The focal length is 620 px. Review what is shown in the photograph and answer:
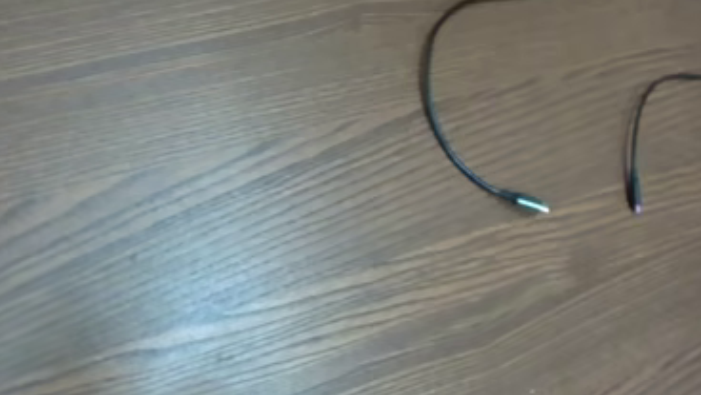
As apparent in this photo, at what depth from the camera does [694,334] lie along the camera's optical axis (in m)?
0.588

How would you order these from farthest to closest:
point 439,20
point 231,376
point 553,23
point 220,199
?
point 553,23
point 439,20
point 220,199
point 231,376

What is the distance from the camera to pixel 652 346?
569 millimetres

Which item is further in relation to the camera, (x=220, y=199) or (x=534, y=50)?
(x=534, y=50)

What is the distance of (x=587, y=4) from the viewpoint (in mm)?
649

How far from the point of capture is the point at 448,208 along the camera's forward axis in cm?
53.6

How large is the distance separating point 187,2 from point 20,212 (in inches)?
8.41

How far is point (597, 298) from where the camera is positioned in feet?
1.846

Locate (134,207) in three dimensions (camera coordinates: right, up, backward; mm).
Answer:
(-161, -7, -451)

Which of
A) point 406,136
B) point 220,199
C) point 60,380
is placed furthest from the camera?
point 406,136

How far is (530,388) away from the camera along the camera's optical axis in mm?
518

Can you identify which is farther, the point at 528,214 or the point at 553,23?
the point at 553,23

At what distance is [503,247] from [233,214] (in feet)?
0.774

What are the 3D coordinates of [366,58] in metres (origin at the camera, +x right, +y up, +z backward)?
(0.013, 0.120, -0.549)

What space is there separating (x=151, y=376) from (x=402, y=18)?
374 millimetres

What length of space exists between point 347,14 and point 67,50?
0.771ft

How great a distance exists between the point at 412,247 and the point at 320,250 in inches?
3.12

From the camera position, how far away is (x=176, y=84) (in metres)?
0.486

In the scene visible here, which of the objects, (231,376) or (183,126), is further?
(183,126)

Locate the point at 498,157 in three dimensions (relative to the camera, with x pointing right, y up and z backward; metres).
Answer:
(0.131, 0.035, -0.567)

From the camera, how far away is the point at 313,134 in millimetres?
513

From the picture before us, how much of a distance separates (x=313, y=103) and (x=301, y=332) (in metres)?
0.188

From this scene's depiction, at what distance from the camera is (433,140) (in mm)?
549
